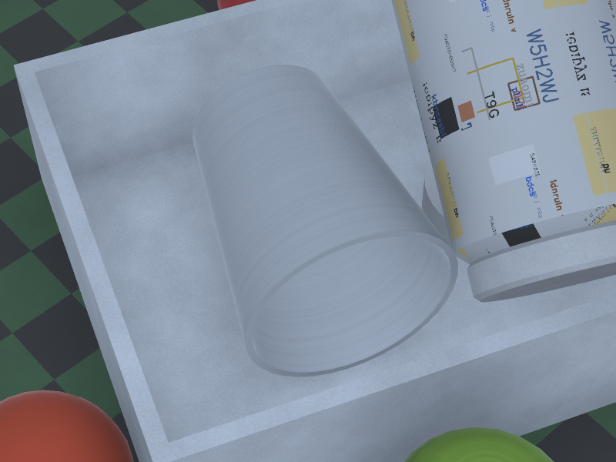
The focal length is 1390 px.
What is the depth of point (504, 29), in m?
0.505
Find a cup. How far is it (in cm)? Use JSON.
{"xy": [306, 210], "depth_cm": 51.7}
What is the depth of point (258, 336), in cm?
55.3
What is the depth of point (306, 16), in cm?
61.2
